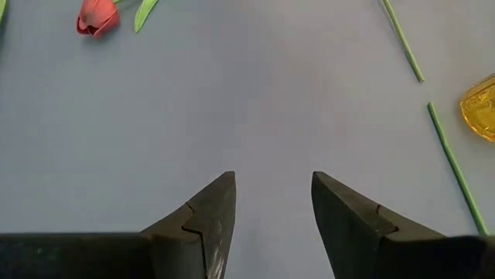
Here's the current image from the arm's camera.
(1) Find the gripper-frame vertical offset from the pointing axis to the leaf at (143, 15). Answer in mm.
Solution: up: 92 millimetres
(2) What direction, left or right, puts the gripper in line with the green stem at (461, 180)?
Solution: right
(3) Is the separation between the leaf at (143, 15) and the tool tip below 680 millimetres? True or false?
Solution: true
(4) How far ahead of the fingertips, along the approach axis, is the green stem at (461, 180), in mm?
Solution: 98 millimetres
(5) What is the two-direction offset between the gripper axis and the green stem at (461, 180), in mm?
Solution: right: 177 millimetres, down: 55 millimetres
